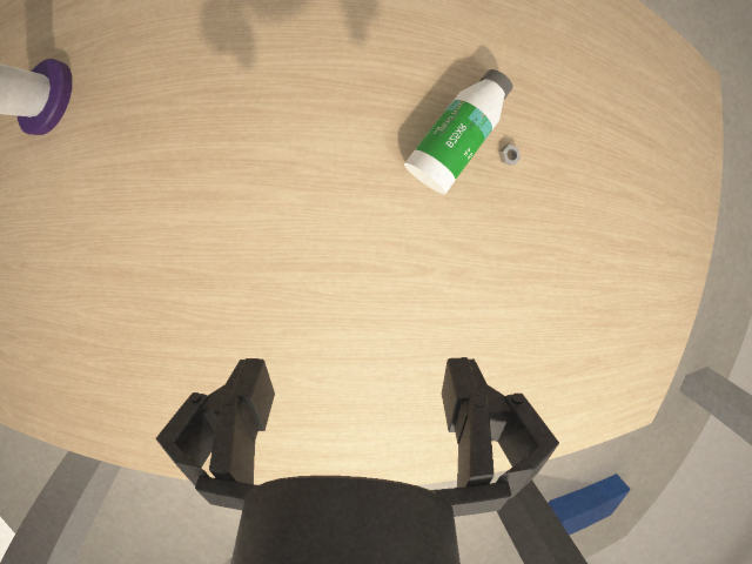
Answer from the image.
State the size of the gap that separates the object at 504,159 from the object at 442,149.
2.9 cm
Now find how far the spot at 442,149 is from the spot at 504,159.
8.8 cm
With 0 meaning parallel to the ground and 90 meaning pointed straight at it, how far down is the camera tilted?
71 deg
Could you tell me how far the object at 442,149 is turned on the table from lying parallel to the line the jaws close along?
53 deg
